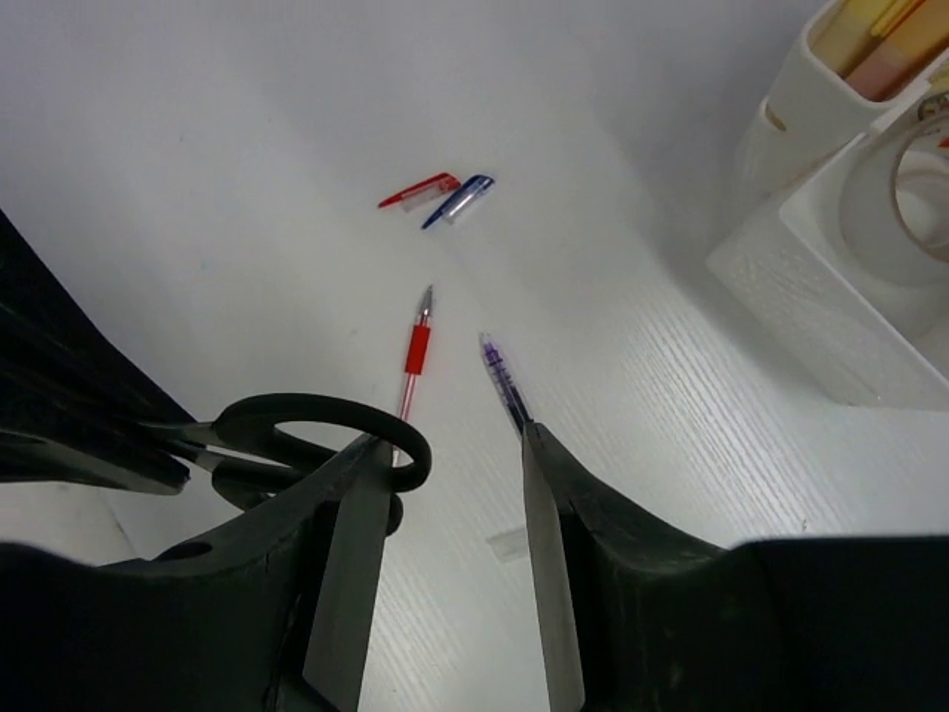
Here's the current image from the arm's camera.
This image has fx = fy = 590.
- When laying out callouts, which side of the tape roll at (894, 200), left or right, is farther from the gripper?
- Right
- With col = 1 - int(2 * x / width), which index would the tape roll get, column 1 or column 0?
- Column 0
